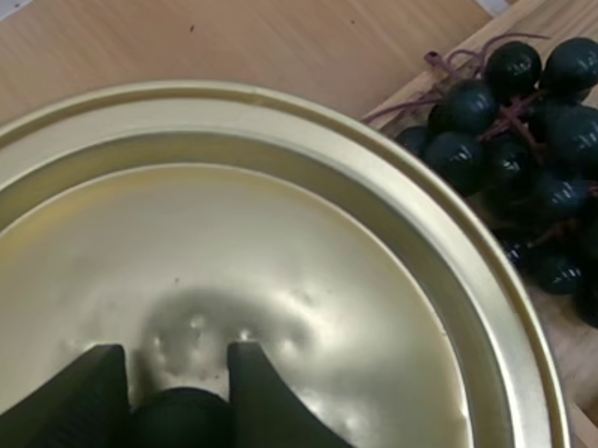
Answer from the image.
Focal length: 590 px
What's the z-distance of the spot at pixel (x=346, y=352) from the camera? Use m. 0.146 metres
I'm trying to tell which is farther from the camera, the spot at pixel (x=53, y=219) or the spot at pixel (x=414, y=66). The spot at pixel (x=414, y=66)
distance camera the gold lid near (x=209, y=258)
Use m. 0.146 metres
